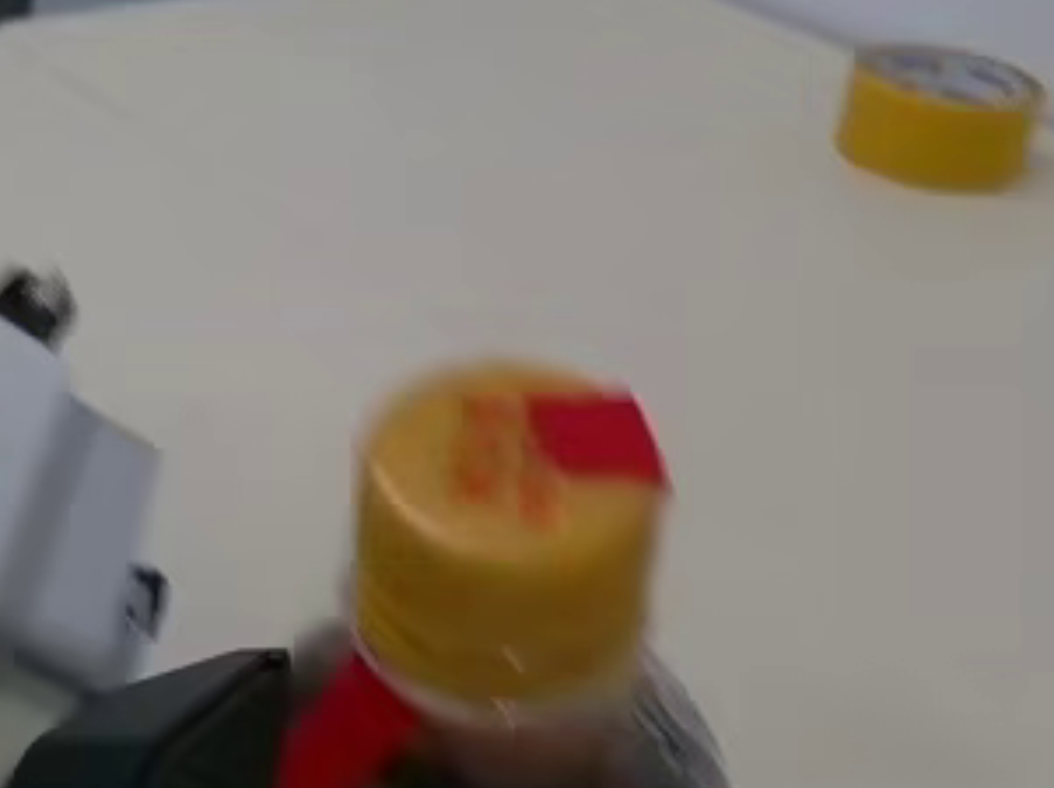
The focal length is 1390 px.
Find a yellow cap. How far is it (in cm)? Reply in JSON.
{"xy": [498, 586], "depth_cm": 11.5}
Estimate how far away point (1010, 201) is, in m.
0.57
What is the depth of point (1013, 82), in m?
0.58
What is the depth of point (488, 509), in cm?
11.6
